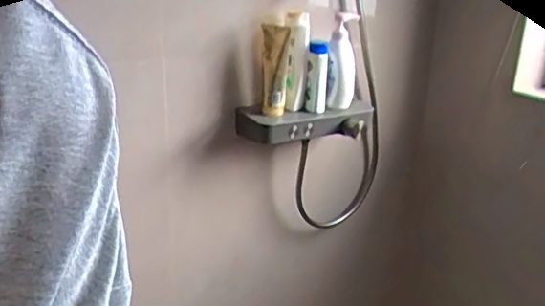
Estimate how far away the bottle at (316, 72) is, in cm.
124.5
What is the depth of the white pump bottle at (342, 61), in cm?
125.7
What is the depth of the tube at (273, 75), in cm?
120.3
